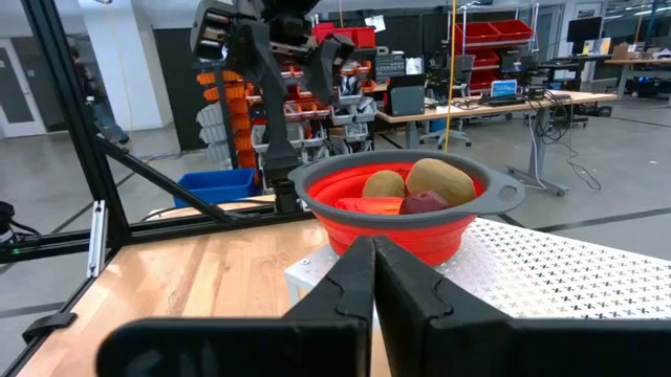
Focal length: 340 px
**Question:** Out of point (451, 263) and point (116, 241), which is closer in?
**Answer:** point (451, 263)

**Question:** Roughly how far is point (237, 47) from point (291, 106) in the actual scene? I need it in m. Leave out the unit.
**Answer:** 2.0

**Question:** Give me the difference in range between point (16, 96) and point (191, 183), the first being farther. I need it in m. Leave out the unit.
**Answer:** 2.4

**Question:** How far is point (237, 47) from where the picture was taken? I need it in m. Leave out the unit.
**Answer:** 0.3

